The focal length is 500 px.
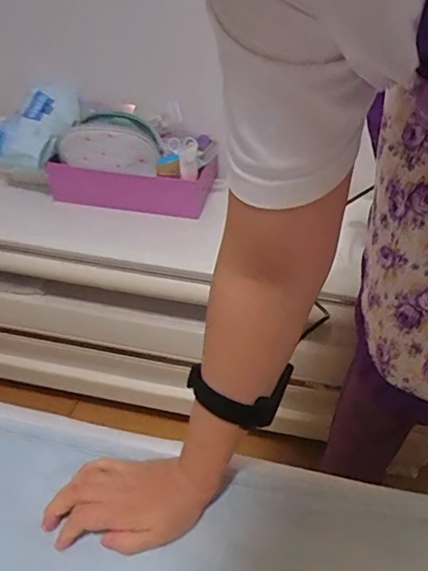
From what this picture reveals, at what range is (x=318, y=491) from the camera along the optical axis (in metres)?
0.482

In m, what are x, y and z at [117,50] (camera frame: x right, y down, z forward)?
(-0.220, -0.535, 1.200)

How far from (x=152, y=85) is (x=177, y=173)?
20.21 inches

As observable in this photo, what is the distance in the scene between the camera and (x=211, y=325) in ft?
1.354

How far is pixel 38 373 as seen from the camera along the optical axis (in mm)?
1062

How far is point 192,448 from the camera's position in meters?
0.466

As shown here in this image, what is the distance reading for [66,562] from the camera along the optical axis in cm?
43.3

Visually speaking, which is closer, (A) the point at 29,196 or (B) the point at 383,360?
(B) the point at 383,360

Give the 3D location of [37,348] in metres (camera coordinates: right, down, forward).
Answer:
(-0.358, 0.130, 1.023)

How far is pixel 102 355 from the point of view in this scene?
1.001 meters

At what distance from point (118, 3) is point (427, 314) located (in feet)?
3.499

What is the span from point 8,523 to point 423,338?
473 millimetres

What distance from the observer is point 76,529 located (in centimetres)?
43.4

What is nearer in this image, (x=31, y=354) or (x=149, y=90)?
(x=31, y=354)

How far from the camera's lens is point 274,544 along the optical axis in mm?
438

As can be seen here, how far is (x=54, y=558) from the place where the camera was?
0.436 meters

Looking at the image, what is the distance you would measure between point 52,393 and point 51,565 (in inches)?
27.10

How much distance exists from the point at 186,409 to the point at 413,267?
652 mm

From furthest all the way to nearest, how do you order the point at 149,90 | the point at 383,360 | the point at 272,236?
the point at 149,90
the point at 383,360
the point at 272,236

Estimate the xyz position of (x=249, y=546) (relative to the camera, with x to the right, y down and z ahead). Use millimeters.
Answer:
(32, 236, 438)

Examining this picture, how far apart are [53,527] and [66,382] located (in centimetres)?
63.2

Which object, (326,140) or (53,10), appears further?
(53,10)

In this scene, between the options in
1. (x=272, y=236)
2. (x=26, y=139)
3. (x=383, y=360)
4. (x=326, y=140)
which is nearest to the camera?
(x=326, y=140)
